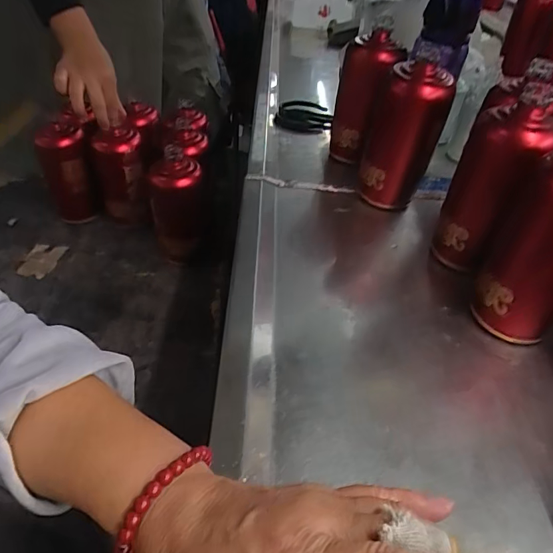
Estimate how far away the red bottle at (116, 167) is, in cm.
74.2
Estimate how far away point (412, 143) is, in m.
0.500
